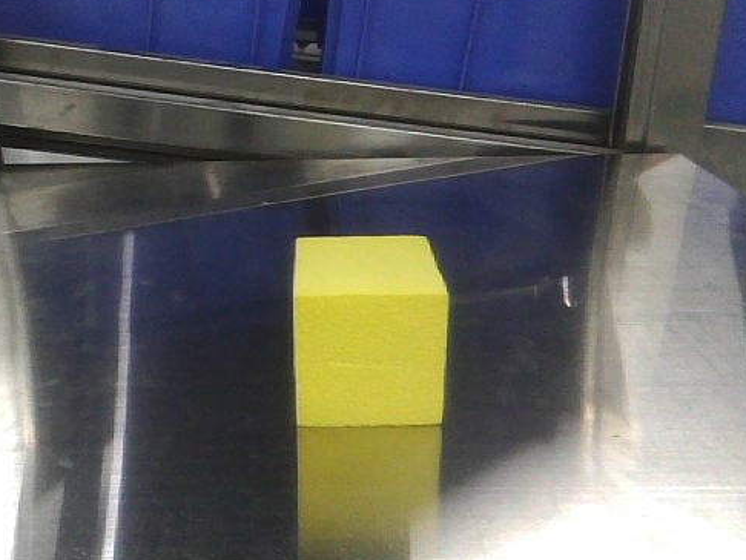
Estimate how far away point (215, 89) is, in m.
0.695
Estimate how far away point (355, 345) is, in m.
0.294
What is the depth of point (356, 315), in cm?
28.9
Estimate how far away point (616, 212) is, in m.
0.703
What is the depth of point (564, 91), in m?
0.731
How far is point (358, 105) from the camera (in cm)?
70.5
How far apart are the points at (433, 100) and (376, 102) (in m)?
0.053
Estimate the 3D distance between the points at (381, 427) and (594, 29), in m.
0.547
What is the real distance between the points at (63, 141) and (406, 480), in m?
0.554
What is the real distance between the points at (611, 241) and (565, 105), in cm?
13.8
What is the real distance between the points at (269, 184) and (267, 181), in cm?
0.3
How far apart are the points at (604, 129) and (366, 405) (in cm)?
51.1
